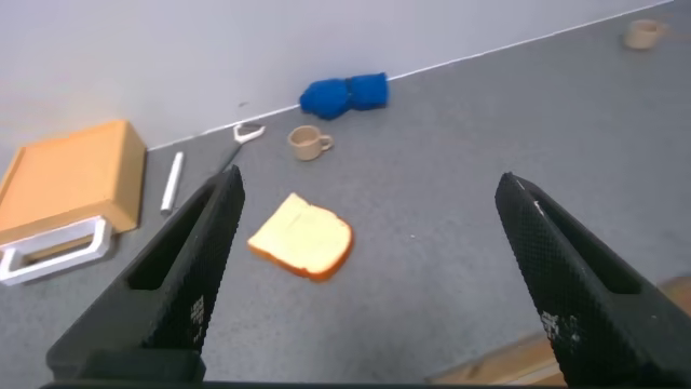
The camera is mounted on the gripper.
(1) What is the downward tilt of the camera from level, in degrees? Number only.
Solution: 49
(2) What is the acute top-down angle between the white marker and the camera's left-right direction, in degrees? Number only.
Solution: 82
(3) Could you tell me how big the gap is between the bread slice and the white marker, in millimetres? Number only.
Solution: 174
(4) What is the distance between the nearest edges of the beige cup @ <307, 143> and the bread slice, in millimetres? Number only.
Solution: 94
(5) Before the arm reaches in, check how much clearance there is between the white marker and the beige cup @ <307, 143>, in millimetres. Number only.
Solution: 206
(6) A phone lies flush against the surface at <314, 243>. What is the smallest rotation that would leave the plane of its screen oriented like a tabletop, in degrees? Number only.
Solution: 0
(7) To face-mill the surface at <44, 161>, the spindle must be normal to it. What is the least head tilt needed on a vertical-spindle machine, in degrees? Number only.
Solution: 0
